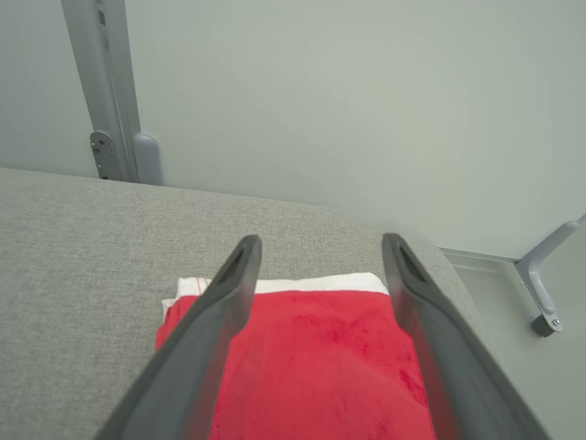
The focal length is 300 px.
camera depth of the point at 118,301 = 19.5 cm
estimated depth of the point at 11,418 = 14.2 cm
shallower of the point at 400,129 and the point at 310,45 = The point at 310,45
